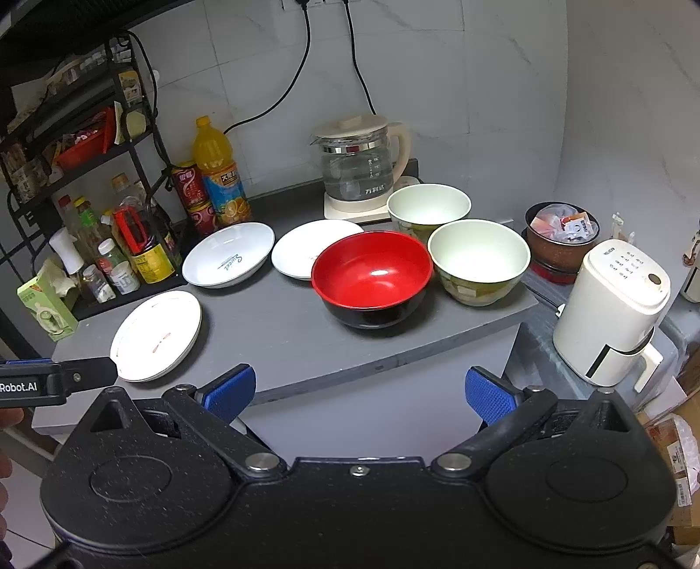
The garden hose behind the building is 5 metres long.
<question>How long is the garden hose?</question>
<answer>5 metres</answer>
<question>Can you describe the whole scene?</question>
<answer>A grey counter against a pale marbled wall holds white plates, several bowls and a glass kettle. A black rack of bottles and jars stands on the left, and a white appliance with a handle stands on the right. Black gripper parts with blue pads fill the bottom of the view.</answer>
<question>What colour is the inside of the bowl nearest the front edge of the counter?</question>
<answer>The inside of the bowl is red.</answer>
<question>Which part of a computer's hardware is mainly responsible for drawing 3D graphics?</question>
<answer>The graphics processor (GPU)</answer>
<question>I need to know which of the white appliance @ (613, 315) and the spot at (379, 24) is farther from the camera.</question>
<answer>It's the spot at (379, 24).</answer>
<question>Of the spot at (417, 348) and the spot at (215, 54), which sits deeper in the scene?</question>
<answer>The spot at (215, 54) is further away.</answer>
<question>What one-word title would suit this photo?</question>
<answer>Kitchen</answer>
